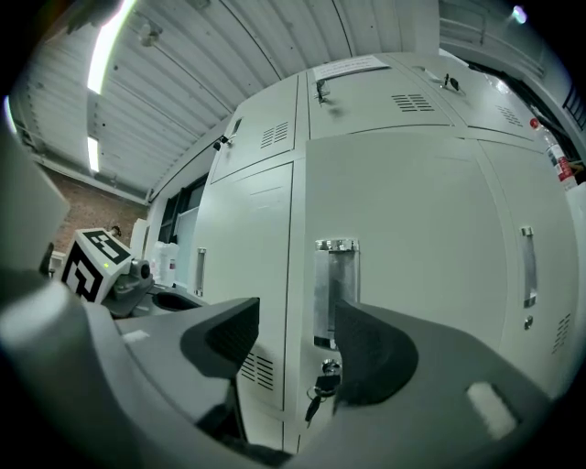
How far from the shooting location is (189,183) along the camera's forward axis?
218.0 cm

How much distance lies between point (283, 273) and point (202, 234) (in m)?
0.236

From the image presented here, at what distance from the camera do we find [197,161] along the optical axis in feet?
5.635

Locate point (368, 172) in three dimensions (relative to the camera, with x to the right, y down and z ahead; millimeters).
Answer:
(87, -72, 146)

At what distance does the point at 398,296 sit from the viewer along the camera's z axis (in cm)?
11.5

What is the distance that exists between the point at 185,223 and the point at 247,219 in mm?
2527

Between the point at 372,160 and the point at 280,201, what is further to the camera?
the point at 280,201

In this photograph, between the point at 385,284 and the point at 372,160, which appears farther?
the point at 372,160

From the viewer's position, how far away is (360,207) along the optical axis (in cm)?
14.7

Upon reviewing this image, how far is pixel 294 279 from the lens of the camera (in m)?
0.172

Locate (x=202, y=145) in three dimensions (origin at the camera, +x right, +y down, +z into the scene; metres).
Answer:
(-1.292, -1.232, 1.525)

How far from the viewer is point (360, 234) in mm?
140

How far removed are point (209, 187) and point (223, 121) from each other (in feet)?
5.754

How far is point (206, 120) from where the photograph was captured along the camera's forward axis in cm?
129.3

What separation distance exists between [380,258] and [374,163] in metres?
0.114

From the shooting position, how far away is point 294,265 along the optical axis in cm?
17.7

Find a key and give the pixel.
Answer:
[320, 384]

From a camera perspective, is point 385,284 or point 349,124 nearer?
point 385,284
